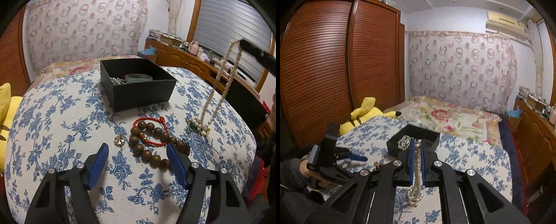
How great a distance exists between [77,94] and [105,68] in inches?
3.68

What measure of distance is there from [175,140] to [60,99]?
0.247m

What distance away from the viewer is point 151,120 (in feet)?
0.618

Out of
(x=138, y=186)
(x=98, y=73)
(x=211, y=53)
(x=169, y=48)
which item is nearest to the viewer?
(x=138, y=186)

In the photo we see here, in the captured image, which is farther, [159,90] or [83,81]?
[83,81]

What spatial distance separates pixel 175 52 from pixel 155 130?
1699mm

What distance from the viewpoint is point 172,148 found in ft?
0.334

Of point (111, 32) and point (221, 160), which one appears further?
point (111, 32)

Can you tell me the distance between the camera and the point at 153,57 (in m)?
1.770

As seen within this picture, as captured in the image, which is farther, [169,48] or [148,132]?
[169,48]

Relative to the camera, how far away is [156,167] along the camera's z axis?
12.7 cm

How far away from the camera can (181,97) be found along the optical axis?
10.23 inches

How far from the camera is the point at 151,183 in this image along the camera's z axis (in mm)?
111

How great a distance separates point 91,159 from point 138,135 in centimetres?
8.3

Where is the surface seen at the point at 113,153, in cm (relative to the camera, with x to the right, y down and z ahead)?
(-3.3, 5.6, 13.4)

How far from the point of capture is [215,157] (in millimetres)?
145

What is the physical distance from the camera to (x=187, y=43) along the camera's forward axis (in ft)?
4.831

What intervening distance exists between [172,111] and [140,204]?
0.591 feet

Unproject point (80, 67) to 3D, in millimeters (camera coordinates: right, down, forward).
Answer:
(-637, -499, 975)

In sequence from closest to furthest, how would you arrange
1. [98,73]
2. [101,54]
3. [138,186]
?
[138,186]
[98,73]
[101,54]

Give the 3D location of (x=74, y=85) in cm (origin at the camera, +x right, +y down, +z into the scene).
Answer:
(-16.4, -6.9, 23.4)

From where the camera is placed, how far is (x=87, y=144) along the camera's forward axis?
0.136 m

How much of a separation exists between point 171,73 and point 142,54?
163.7 centimetres
